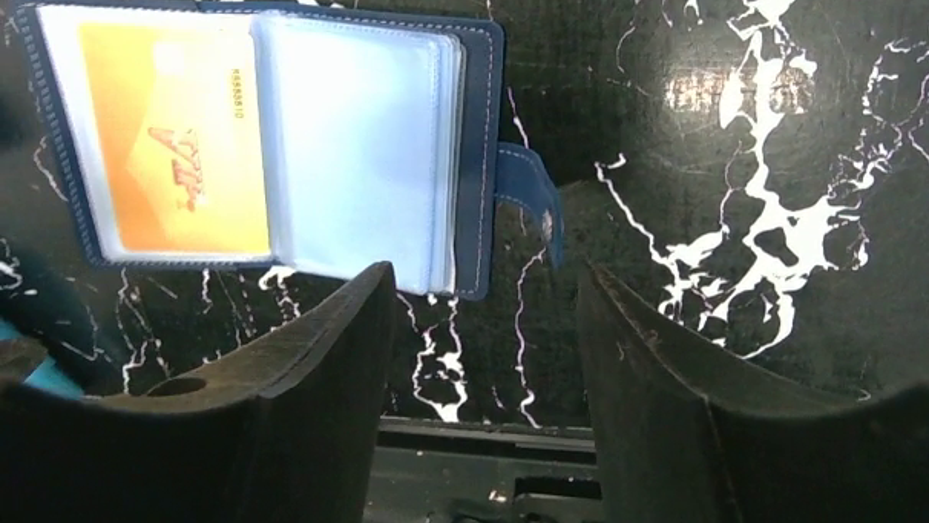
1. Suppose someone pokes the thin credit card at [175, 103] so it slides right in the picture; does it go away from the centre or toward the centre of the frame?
toward the centre
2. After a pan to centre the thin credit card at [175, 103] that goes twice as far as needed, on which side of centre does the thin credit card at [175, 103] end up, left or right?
right
